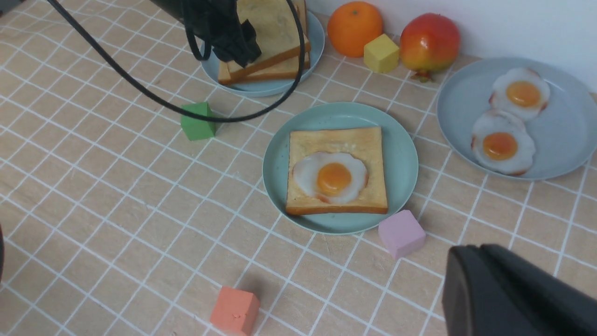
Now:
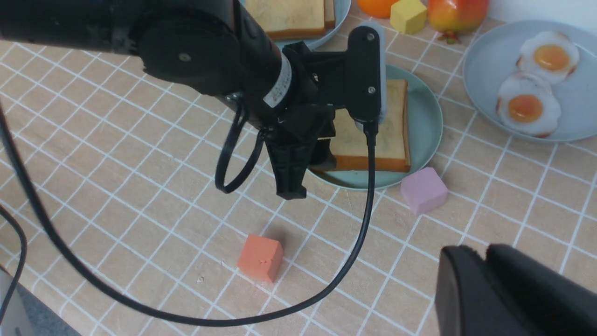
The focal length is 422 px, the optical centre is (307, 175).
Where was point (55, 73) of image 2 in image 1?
[25, 117]
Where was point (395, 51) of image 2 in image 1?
[369, 90]
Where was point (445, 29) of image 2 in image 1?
[418, 68]
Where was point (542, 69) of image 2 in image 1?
[515, 105]
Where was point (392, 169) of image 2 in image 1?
[369, 211]
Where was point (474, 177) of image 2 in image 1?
[452, 217]
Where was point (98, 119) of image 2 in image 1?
[69, 165]
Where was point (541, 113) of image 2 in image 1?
[516, 150]
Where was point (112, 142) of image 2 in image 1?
[83, 189]
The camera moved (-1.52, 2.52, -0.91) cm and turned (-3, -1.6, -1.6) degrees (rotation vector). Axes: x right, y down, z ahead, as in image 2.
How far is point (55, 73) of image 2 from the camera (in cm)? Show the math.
Match in image 1: (25, 117)
Lens distortion: small
Without the rotation = (25, 117) rotated by (3, 1.6, 1.6) degrees = (41, 88)
Shift in y = 88 − 73 = 15 px
Pixels from centre = 88 − 175 = -87 px
Depth = (focal length × move down − pixels from centre × move ahead) / shift = (422 × 2.52 − (-87) × (-0.91)) / 15 = (1063.44 − 79.17) / 15 = 984.27 / 15 = 65.6 cm
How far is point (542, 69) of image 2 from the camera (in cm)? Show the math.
Match in image 1: (515, 105)
Lens distortion: small
Without the rotation = (515, 105) rotated by (3, 1.6, 1.6) degrees = (534, 87)
Shift in y = 87 − 69 = 18 px
Pixels from centre = 87 − 175 = -88 px
Depth = (focal length × move down − pixels from centre × move ahead) / shift = (422 × 2.52 − (-88) × (-0.91)) / 18 = (1063.44 − 80.08) / 18 = 983.36 / 18 = 54.6 cm
